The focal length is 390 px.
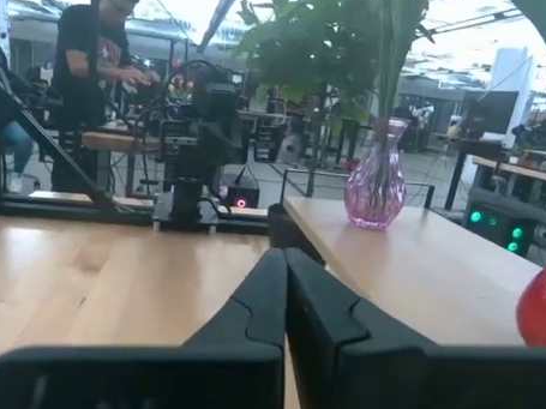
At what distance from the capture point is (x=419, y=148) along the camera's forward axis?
4362mm

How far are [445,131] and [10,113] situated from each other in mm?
4220

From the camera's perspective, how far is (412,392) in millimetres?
43

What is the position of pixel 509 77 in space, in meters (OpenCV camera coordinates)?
(2.191, -1.183, 3.792)

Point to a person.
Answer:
[107, 64]

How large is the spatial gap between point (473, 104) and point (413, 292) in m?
4.267

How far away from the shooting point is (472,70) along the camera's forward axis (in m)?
4.003

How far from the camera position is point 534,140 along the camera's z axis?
11.771 feet

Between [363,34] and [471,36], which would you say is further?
[471,36]

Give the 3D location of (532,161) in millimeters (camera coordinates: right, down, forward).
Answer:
(2258, -377, 3578)

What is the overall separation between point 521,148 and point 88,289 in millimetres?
4046

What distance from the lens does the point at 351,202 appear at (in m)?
0.413

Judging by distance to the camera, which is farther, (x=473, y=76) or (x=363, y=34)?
(x=473, y=76)

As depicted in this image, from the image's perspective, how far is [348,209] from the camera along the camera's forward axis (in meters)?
0.418

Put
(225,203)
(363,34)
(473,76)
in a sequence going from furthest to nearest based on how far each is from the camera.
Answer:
(473,76) → (225,203) → (363,34)

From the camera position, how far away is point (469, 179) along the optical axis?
12.956ft

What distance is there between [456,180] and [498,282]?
4099mm

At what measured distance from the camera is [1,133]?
2.085 feet
